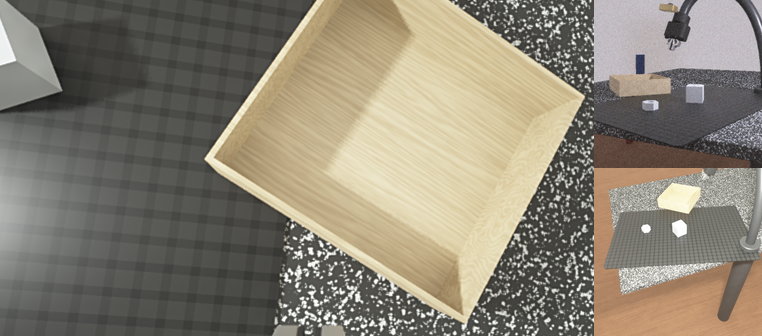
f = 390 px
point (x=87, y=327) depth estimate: 286 millimeters
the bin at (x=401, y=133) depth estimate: 316 millimeters
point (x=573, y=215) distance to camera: 316 millimeters
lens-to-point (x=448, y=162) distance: 314 millimeters
